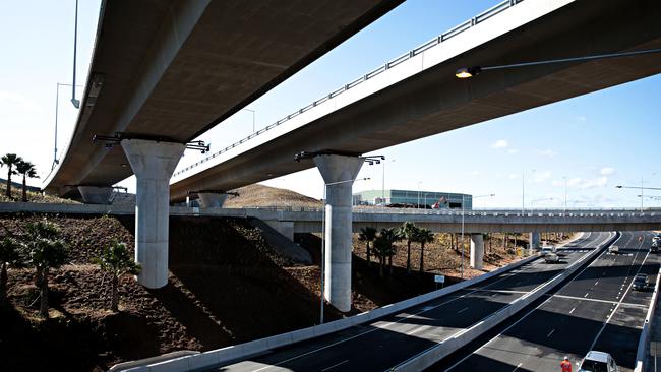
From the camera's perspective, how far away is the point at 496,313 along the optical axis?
36.0 meters

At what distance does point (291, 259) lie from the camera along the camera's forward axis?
153 ft

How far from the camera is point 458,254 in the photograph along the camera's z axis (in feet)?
247

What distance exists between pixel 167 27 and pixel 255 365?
17.4 m

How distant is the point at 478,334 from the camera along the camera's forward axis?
101 feet

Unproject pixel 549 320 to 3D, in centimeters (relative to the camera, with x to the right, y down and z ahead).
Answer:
(1707, 1050, 3572)

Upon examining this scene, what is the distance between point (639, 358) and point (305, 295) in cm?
2390

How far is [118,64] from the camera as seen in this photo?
2050cm

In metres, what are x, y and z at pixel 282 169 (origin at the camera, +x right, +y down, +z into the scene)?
(-4.94, -1.72, 46.91)

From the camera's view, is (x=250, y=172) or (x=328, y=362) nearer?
(x=328, y=362)

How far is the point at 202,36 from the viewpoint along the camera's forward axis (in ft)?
47.3

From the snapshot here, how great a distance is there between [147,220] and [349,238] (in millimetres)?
15809

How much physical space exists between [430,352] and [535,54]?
15460 mm

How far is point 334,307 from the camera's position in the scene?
37.4m

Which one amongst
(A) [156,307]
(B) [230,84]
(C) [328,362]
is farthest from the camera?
(A) [156,307]

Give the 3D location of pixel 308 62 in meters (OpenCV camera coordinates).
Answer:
(-0.86, -4.86, 18.03)

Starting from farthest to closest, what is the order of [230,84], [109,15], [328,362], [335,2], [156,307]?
[156,307] → [328,362] → [230,84] → [109,15] → [335,2]

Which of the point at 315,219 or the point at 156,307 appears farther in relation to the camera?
the point at 315,219

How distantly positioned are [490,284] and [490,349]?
29263 millimetres

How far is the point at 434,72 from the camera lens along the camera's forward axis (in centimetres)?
2080

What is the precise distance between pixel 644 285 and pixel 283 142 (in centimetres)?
4181

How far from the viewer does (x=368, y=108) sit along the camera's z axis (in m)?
28.2
